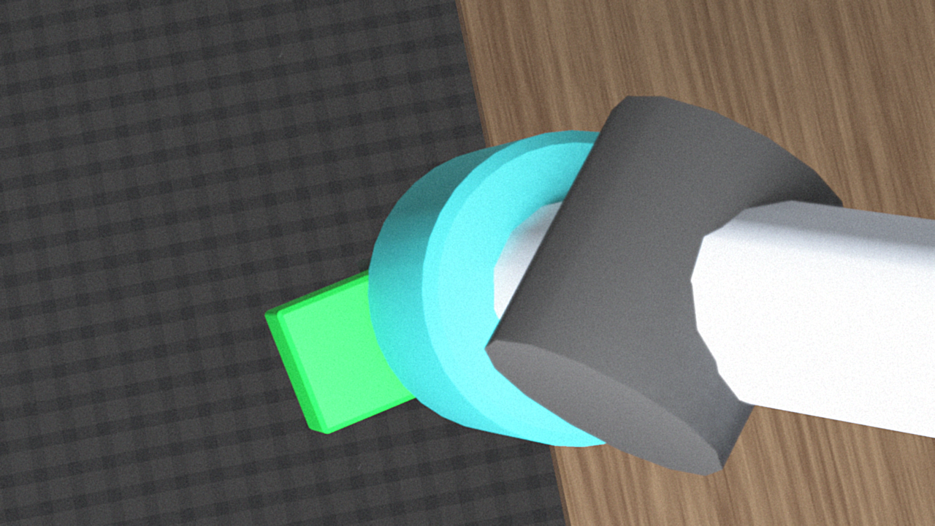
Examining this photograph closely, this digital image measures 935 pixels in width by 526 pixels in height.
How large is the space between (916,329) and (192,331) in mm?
1292

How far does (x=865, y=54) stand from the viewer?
105.4 centimetres

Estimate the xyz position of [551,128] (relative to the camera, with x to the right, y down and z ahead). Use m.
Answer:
(0.031, -0.050, 1.046)

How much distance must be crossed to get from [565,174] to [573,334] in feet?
0.33

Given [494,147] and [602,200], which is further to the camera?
[494,147]

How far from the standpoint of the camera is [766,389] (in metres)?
0.54

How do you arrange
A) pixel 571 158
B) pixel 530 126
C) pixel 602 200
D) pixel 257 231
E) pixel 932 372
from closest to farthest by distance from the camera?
pixel 932 372 → pixel 602 200 → pixel 571 158 → pixel 530 126 → pixel 257 231

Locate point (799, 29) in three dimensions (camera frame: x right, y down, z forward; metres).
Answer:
(0.126, -0.089, 1.057)

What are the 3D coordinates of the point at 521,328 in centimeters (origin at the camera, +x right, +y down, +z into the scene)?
(1.0, 1.3, 54.3)

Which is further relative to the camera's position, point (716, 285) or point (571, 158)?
point (571, 158)

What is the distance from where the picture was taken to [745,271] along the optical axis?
0.53 m

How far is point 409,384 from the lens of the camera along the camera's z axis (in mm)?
688

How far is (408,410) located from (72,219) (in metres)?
0.25

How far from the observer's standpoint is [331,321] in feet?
2.29

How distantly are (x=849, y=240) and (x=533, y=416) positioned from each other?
125mm

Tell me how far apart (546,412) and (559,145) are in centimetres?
6.0

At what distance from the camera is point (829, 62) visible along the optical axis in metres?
1.05

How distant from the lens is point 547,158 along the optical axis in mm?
630

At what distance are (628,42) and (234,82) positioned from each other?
0.80 m

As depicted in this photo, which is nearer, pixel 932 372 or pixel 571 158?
pixel 932 372

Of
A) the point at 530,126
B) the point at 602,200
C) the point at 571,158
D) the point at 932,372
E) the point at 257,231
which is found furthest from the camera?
the point at 257,231

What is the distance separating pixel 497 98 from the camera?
1.05m

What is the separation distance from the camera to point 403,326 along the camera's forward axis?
65.5cm
